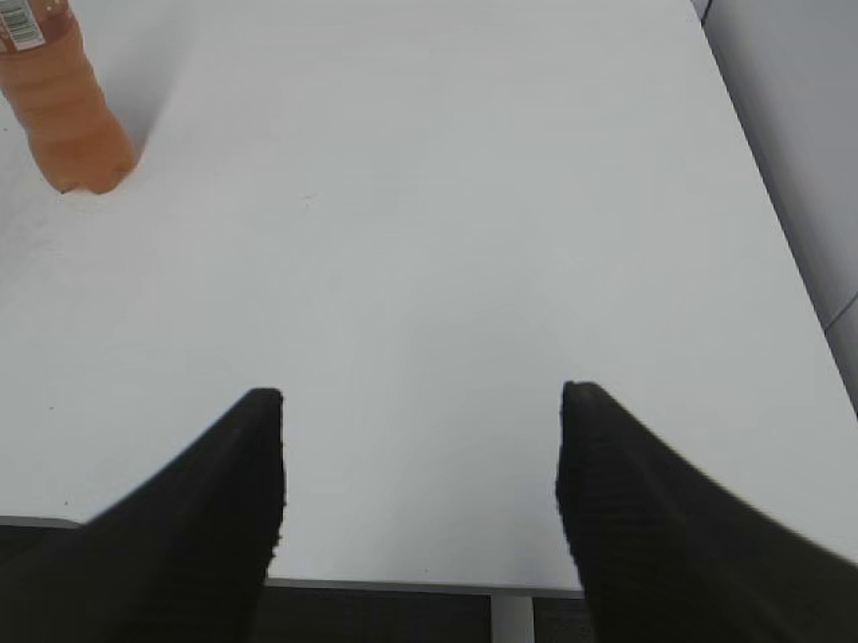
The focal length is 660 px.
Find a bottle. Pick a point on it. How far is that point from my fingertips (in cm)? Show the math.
Where the fingertips would meet: pixel (425, 435), depth ~ 12.1 cm
Bottle: pixel (82, 148), depth ~ 41.7 cm
Ahead = object depth - fingertip depth = 41.7 - 12.1 = 29.6 cm
Right of the fingertips ~ -21.9 cm
Down from the fingertips ~ -11.9 cm
Total distance = sqrt(ahead**2 + right**2 + down**2) = sqrt(29.6**2 + (-21.9)**2 + (-11.9)**2) = 38.7 cm
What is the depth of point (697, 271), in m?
0.427
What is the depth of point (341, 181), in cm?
45.7
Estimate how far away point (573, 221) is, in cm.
44.6
